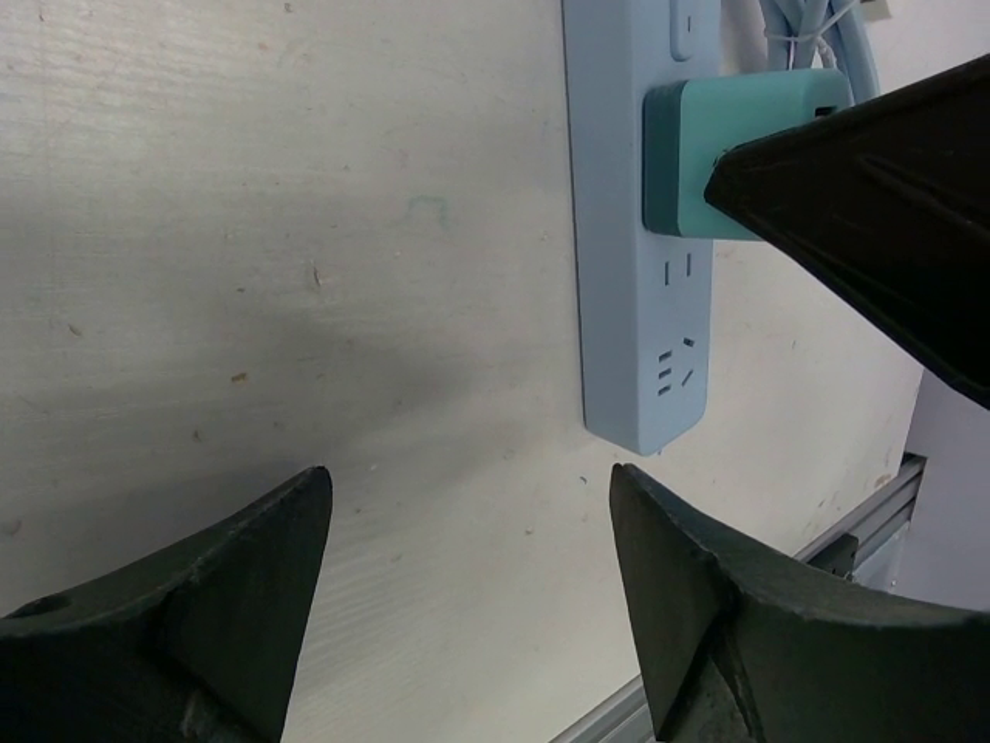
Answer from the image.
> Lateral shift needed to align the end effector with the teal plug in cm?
5.8 centimetres right
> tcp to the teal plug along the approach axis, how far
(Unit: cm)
approximately 7.2 centimetres
